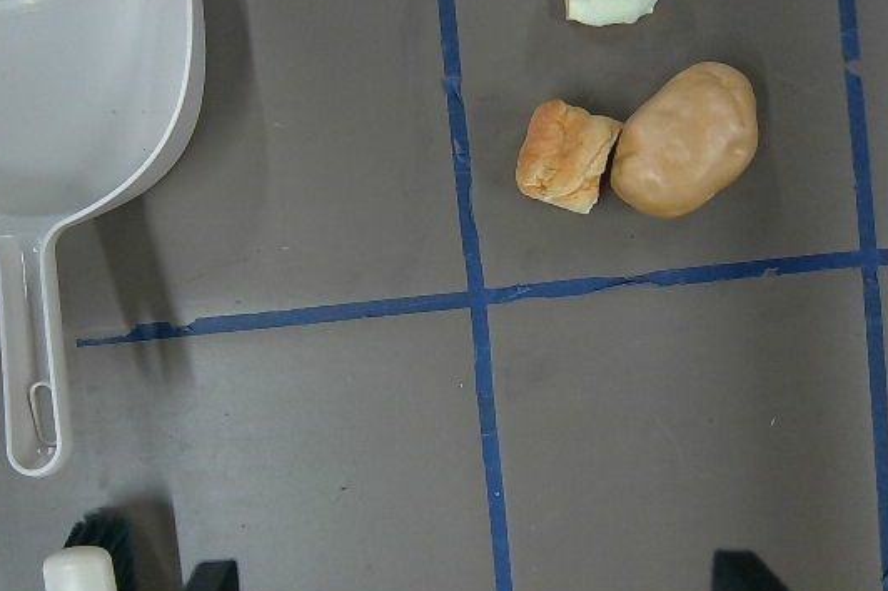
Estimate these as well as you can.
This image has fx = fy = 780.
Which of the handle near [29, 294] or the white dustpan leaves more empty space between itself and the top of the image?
the handle
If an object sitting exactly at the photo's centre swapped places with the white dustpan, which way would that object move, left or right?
left
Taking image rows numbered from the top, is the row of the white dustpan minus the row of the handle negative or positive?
negative
